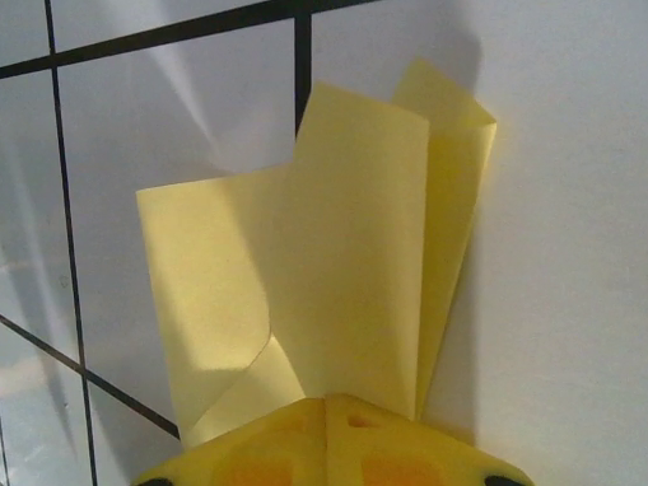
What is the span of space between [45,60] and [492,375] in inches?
6.02

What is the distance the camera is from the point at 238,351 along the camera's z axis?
10.9 cm

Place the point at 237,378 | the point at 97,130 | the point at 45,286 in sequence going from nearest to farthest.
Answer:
1. the point at 237,378
2. the point at 97,130
3. the point at 45,286

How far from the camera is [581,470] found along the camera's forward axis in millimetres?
68

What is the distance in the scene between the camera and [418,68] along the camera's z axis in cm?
7.4

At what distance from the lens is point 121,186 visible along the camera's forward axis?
132 mm

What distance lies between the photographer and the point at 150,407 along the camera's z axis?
0.463ft

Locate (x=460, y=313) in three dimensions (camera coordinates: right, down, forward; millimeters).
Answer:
(20, 11, 76)

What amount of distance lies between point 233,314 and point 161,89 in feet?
0.178

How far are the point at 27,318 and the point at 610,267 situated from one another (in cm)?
20.2

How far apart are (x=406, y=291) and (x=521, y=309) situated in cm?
1.7

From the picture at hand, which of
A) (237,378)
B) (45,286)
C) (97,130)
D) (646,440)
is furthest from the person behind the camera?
(45,286)

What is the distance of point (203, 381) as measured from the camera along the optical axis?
0.119 m

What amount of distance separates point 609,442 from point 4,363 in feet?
0.788

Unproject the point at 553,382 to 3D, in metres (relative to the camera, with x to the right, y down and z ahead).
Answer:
(0.031, 0.019, 0.069)

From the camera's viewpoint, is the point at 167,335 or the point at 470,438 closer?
the point at 470,438

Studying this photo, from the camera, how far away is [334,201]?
8.4cm

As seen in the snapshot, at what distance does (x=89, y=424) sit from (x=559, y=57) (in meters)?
0.176

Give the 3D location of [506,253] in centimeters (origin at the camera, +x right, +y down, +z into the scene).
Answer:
(2.5, 0.1, 7.0)

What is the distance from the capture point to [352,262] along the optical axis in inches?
3.29

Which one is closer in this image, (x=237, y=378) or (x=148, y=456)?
(x=237, y=378)

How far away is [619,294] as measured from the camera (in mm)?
62

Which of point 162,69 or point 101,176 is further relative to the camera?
point 101,176
